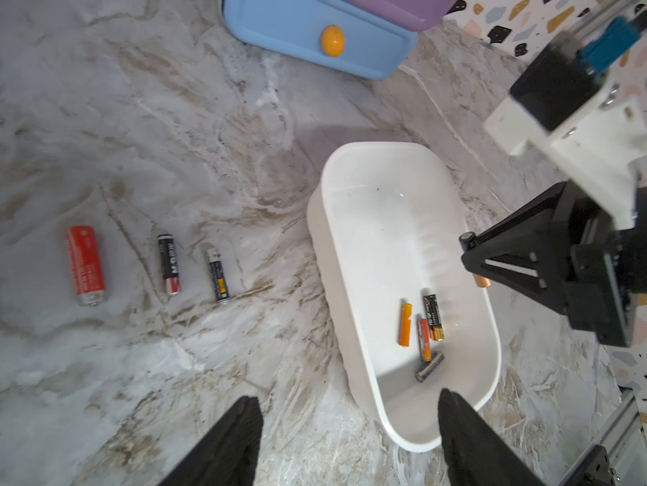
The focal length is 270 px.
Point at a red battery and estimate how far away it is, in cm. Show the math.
Pixel: (81, 238)
Opposite edges: (78, 226), (93, 305)
Size in pixels = √((93 − 78)² + (305 − 226)²) = 80 px
Physical size ≈ 4.9 cm
Depth = focal length × physical size ÷ size in pixels = 270 × 4.9 ÷ 80 = 16.5 cm
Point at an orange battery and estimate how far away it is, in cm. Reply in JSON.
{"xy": [405, 333], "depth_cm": 29.5}
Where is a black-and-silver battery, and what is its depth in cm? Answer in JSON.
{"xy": [168, 254], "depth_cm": 19.9}
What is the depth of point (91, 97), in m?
0.20
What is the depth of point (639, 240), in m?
0.14
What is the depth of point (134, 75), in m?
0.22
